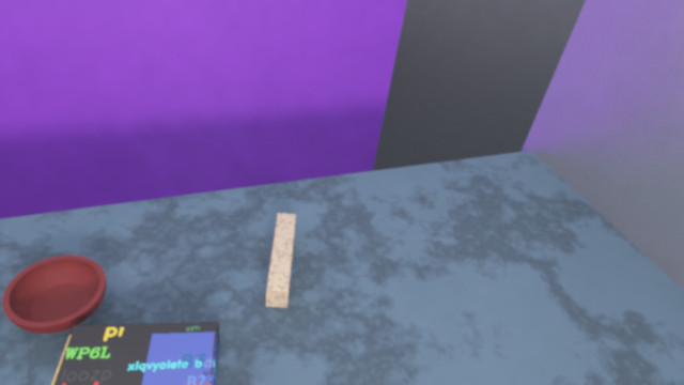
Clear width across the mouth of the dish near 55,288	4.8 cm
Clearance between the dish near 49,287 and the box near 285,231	9.7 cm
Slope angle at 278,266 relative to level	0°
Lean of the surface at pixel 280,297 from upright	0°
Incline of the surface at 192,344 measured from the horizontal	0°
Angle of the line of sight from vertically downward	51°
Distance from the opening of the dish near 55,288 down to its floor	1.5 cm
